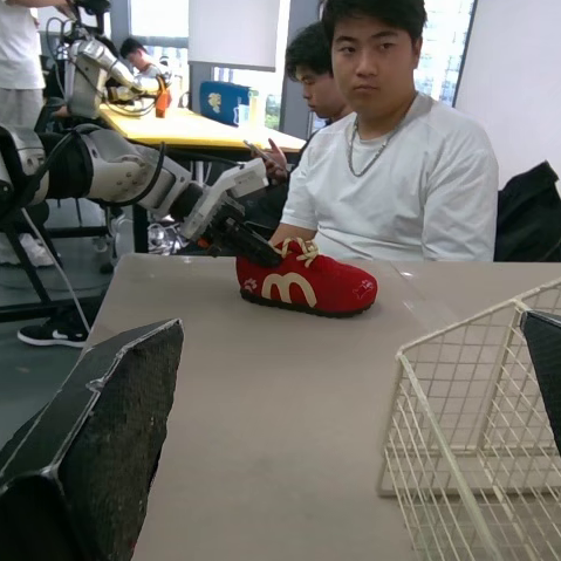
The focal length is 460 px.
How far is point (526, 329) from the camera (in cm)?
10.1
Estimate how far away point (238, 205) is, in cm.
52.5
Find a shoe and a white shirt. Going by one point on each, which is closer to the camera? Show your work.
Shoe: at (310, 282), depth ≈ 49.4 cm
White shirt: at (423, 204), depth ≈ 85.5 cm
Comparison: 49.4 < 85.5
Closer to the camera: shoe
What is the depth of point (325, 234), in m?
0.963
